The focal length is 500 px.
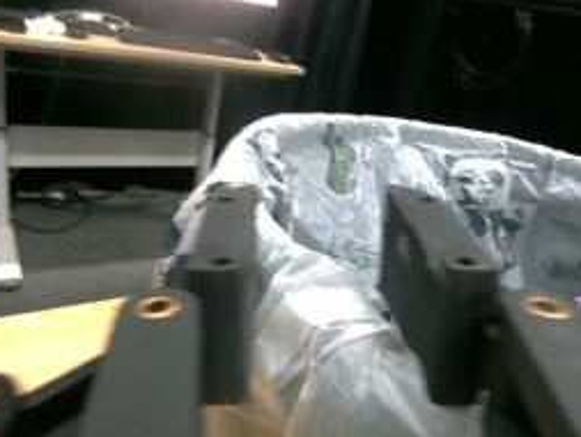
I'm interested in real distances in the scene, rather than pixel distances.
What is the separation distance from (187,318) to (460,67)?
151.0 cm

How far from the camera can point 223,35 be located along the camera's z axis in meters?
1.887

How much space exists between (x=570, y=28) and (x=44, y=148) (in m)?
1.602

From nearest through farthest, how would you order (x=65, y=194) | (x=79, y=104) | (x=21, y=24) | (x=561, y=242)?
(x=561, y=242)
(x=21, y=24)
(x=79, y=104)
(x=65, y=194)

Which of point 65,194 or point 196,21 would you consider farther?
point 65,194

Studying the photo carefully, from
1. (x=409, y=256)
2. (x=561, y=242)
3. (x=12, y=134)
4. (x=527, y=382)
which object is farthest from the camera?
(x=12, y=134)

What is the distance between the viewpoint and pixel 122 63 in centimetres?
174.4

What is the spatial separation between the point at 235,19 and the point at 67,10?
602mm

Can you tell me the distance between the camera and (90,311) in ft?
1.614

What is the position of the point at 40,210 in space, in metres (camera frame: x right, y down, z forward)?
(-0.962, -0.031, 1.872)

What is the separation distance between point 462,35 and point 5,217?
1.559 m

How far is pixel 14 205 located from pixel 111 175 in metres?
0.401

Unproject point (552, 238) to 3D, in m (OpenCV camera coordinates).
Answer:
(0.139, 0.010, 0.271)

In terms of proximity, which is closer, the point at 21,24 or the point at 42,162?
the point at 21,24

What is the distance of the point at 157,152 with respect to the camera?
1.904m

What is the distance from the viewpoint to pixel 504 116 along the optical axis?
133.2 centimetres

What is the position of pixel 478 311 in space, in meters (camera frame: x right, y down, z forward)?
(0.029, 0.014, 0.079)

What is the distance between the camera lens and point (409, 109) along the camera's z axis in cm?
143.9

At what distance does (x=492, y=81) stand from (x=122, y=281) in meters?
1.249

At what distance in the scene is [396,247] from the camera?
0.102 metres

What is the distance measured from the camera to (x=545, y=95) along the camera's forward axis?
48.76 inches

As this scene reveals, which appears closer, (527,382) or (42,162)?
(527,382)

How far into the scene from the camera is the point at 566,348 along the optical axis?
6.4cm
